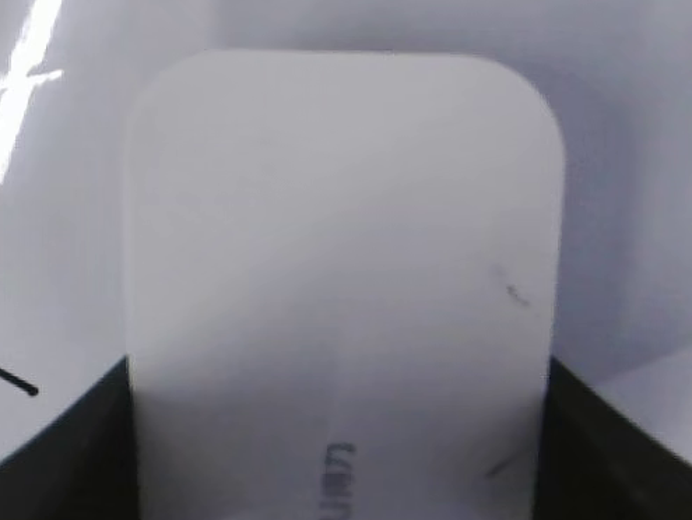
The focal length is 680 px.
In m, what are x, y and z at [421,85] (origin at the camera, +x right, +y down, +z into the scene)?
(0.010, -0.023, 0.091)

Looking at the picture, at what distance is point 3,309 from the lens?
0.481ft

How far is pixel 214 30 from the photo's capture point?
123 mm

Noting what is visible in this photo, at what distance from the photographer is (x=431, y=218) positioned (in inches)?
3.70

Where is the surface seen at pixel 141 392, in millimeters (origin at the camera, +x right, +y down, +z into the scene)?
(-29, 19, 99)

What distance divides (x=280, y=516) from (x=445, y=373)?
3.3 cm

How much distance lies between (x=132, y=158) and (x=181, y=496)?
0.164 feet

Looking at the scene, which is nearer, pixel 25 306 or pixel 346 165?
pixel 346 165

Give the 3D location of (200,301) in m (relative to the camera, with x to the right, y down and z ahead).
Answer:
(-0.020, 0.006, 0.096)

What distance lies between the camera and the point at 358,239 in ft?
0.310

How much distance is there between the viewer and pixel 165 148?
0.303ft

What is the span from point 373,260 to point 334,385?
19 mm

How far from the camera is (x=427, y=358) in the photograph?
0.320 ft

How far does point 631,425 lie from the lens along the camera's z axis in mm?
90

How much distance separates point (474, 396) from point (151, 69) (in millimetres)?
82

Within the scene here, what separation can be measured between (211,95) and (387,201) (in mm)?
28

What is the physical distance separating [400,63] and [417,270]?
28 millimetres

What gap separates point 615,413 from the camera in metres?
0.093

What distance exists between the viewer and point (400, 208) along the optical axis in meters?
0.094

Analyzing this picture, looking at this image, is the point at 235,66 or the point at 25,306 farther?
the point at 25,306
